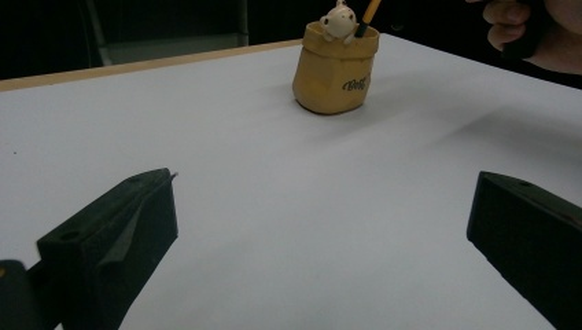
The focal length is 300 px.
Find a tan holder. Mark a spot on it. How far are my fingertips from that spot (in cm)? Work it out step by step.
Where the fingertips would meet: pixel (316, 185), depth ≈ 11.4 cm
Tan holder: pixel (334, 66), depth ≈ 28.4 cm
Ahead = object depth - fingertip depth = 28.4 - 11.4 = 17.0 cm
Right of the fingertips ≈ 3.1 cm
Down from the fingertips ≈ -10.2 cm
Total distance = √(ahead² + right² + down²) = √(17.0² + 3.1² + (-10.2)²) = 20.1 cm
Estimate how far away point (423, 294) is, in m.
0.159
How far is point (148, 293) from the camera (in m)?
0.147
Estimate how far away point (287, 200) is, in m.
0.210
